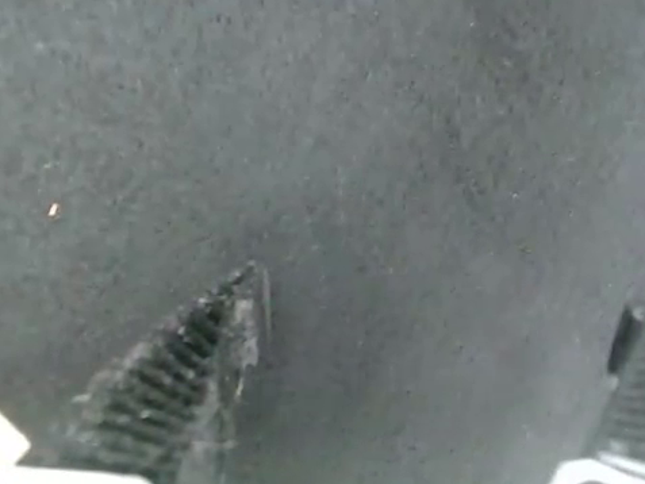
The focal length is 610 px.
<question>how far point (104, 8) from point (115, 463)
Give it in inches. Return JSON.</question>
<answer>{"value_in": 3.0}</answer>
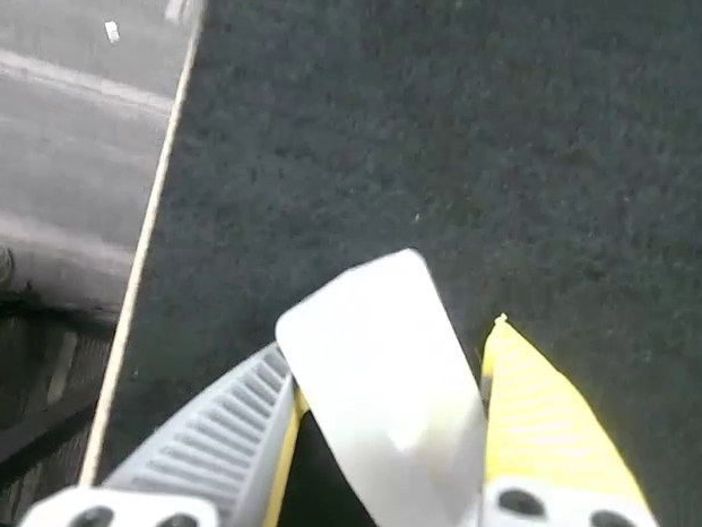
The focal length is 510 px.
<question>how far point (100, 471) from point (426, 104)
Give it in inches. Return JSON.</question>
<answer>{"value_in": 4.6}</answer>
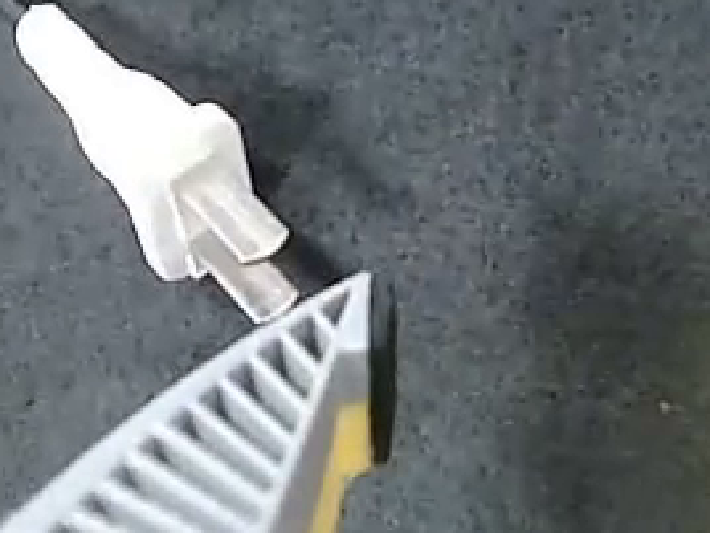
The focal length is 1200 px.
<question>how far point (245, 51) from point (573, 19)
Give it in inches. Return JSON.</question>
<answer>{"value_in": 1.7}</answer>
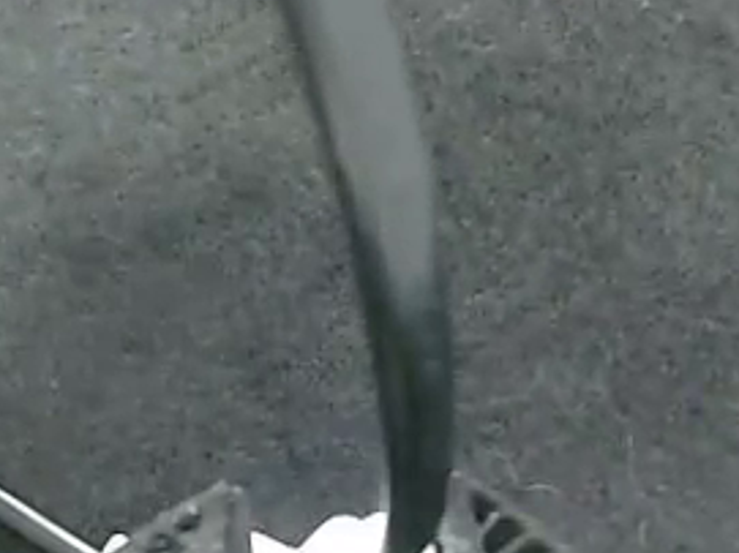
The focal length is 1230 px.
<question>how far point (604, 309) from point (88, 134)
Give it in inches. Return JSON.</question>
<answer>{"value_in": 3.8}</answer>
